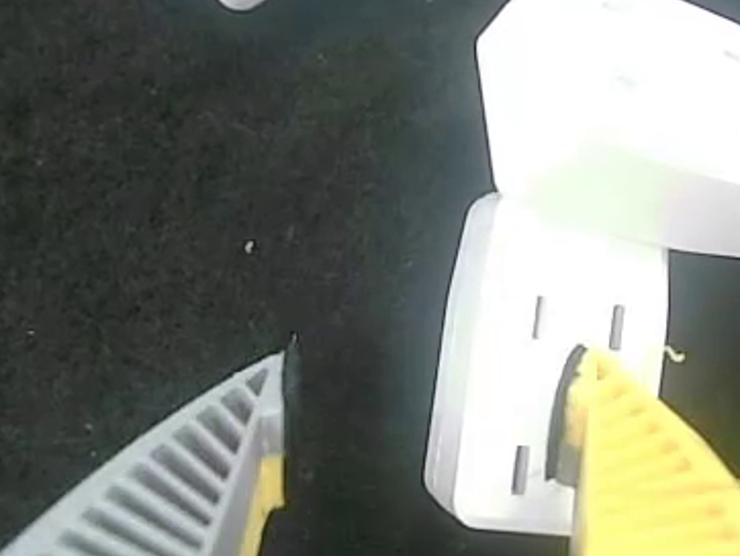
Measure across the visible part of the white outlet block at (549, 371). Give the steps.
True span ≈ 4.4 cm
Edges: (526, 533), (570, 229)
Span in pixels = sqrt((570 - 526)^2 + (533 - 229)^2) = 307 px
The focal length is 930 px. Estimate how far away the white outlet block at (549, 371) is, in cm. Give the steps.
Distance from the camera = focal length * true span / span in pixels = 930 * 4.4 / 307 = 13.3 cm
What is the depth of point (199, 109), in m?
0.145
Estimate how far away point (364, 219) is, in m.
0.149
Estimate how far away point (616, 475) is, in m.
0.110
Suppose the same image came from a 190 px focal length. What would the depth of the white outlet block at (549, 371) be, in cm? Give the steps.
Distance from the camera = focal length * true span / span in pixels = 190 * 4.4 / 307 = 2.7 cm
